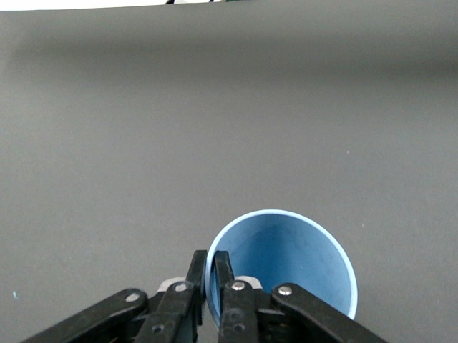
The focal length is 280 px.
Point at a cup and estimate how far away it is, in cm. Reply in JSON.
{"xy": [277, 246], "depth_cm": 18.4}
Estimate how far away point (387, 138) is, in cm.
32.3
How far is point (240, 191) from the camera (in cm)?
29.9
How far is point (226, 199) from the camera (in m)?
0.295
